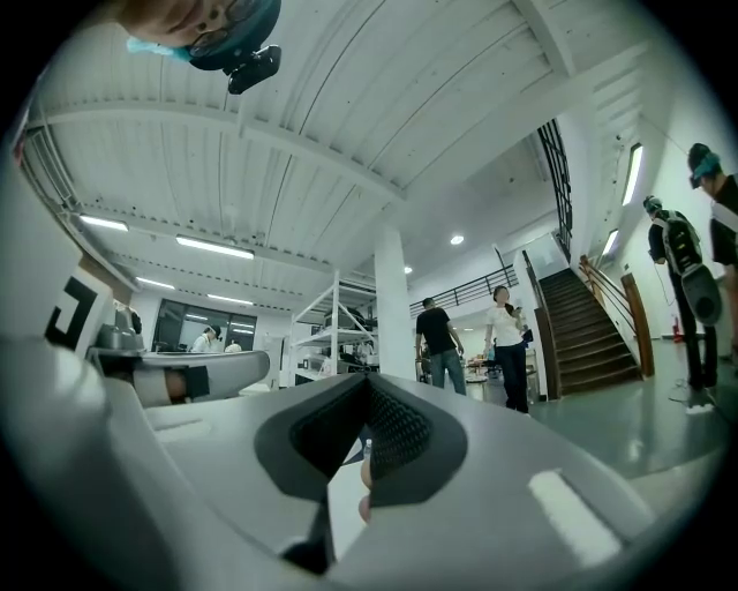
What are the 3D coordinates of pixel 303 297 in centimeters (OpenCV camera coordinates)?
(-182.0, 20.3, 469.1)

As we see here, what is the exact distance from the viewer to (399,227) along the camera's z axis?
2083mm

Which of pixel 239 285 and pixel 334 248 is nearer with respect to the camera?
pixel 334 248

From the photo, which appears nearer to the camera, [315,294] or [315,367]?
[315,367]

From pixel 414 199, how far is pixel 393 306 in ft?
3.766

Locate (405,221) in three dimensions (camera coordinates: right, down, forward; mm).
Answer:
(427, -815, 1963)

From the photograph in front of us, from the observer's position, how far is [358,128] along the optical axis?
1191 mm

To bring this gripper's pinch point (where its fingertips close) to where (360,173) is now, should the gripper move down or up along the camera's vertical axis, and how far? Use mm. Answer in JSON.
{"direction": "up", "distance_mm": 1143}

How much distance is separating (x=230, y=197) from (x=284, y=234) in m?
0.935

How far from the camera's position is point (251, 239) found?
2476 mm

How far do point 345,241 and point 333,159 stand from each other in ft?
4.701

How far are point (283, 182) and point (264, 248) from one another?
1401 mm

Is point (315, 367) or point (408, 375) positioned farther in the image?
point (315, 367)

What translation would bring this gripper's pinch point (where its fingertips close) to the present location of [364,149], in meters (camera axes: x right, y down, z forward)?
(-0.032, -1.370, 1.273)

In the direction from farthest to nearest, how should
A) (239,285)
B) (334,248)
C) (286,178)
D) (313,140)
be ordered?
(239,285)
(334,248)
(286,178)
(313,140)

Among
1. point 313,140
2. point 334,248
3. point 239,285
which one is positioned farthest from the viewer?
point 239,285

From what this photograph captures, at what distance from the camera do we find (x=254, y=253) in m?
2.261

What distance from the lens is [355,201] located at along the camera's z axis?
197.7 centimetres

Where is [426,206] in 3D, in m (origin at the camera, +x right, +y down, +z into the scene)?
(0.608, -0.896, 1.713)

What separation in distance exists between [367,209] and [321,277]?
2.079 meters

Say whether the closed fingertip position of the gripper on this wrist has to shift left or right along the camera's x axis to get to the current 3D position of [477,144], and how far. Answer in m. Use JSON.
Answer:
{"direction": "right", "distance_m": 0.965}

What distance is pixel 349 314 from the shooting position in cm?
162.1

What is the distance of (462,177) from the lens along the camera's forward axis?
134.0 cm

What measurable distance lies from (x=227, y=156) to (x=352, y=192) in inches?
56.06

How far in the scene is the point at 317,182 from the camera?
5.592 feet

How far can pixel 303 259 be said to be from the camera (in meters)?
3.043

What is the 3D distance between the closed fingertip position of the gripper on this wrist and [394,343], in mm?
1471
